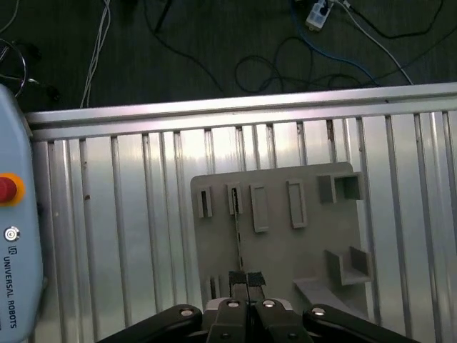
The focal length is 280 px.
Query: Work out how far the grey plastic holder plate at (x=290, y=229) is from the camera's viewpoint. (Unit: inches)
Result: ~13.9 in
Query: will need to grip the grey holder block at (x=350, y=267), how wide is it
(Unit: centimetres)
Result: ~4.9 cm
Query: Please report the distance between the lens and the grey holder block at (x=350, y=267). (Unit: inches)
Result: ~13.8 in
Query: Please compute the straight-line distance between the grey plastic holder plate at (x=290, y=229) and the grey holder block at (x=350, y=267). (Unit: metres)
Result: ~0.088 m
